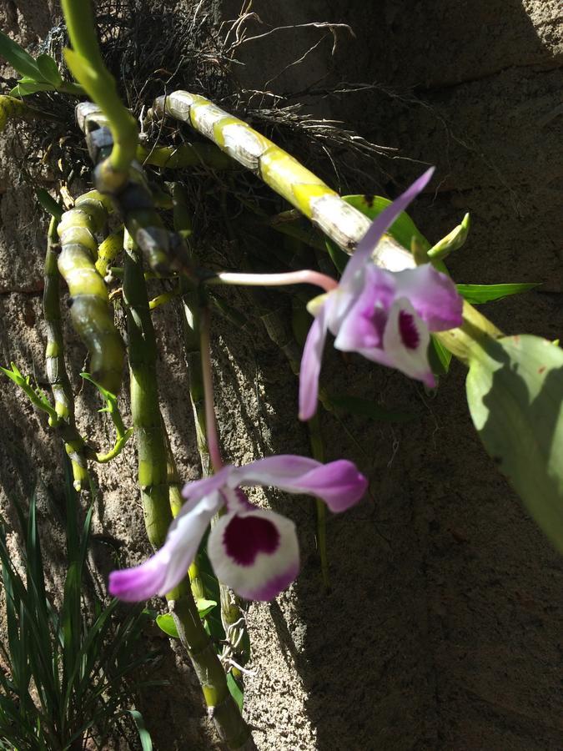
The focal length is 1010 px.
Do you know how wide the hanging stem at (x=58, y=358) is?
0.7 centimeters
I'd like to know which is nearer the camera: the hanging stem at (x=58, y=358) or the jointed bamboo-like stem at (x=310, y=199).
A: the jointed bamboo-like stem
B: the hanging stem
A: the jointed bamboo-like stem
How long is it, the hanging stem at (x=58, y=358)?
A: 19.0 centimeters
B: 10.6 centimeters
B: 10.6 centimeters
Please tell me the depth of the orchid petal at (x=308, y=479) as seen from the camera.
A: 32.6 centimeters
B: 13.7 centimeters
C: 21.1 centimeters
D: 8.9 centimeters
C: 21.1 centimeters
